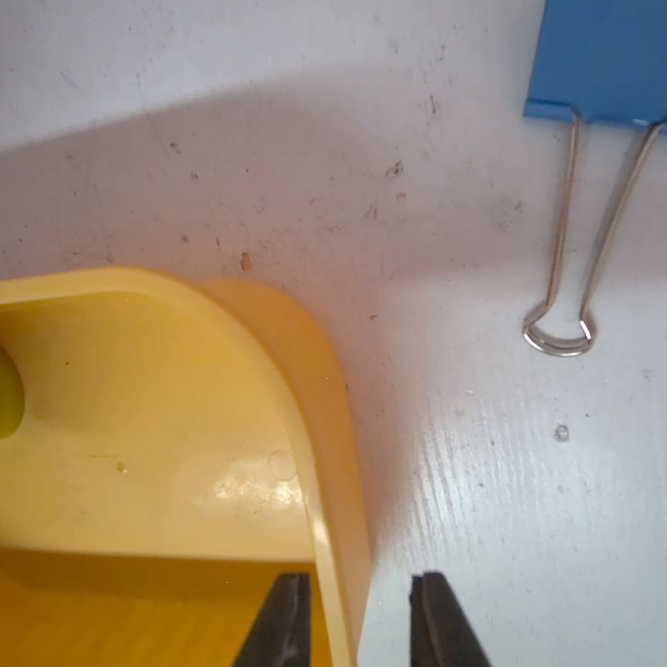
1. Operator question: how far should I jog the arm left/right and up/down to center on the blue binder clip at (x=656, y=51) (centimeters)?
7.1 cm to the right and 9.6 cm up, then it's aligned.
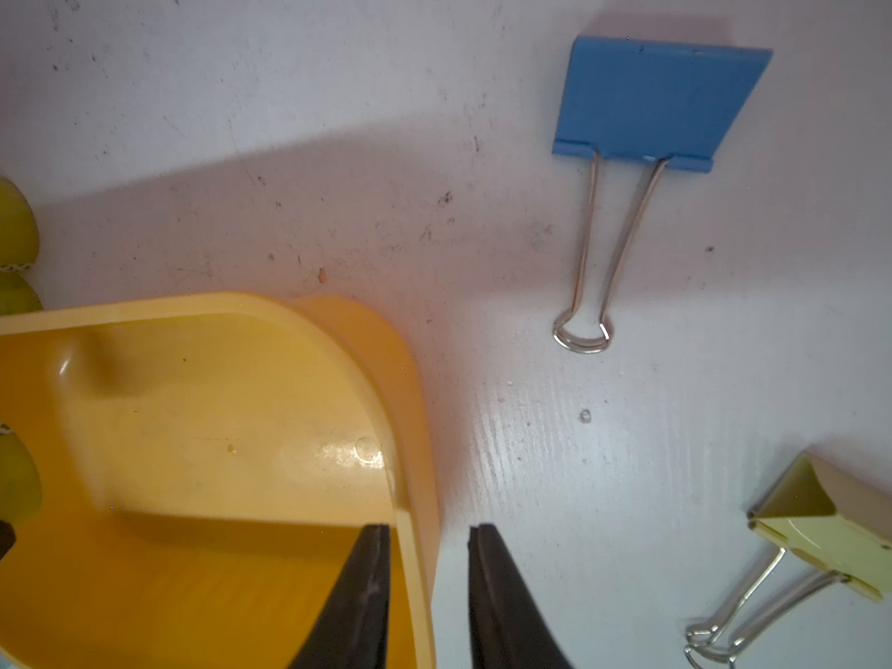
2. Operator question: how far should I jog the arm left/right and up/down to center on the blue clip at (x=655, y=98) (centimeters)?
6.5 cm to the right and 9.7 cm up, then it's aligned.
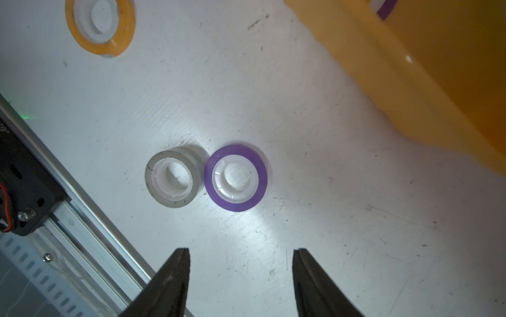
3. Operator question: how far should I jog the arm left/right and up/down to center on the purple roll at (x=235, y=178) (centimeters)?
1.1 cm to the left and 0.3 cm up, then it's aligned.
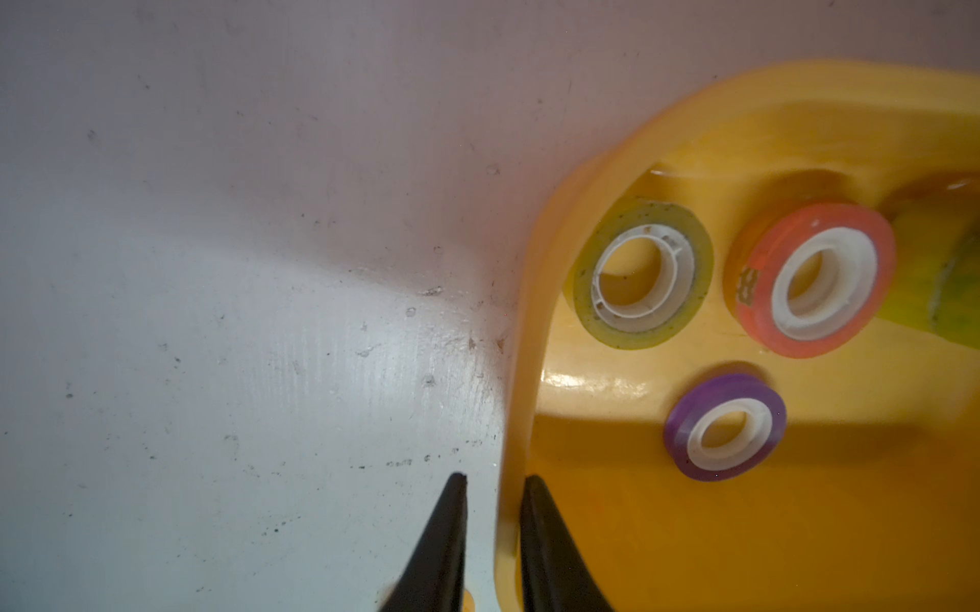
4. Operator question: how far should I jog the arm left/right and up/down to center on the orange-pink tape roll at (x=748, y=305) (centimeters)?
9.7 cm to the right and 2.9 cm up, then it's aligned.
